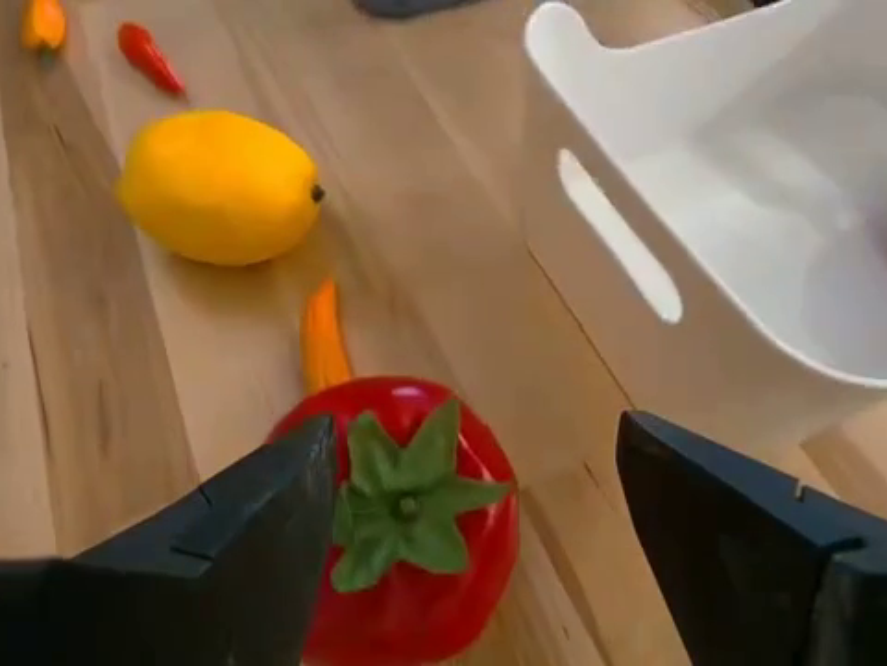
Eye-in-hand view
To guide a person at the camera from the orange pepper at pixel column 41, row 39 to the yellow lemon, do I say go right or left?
Right

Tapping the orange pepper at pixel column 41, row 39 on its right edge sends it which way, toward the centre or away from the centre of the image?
Away from the centre

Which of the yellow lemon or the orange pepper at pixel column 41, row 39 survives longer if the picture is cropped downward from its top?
The yellow lemon

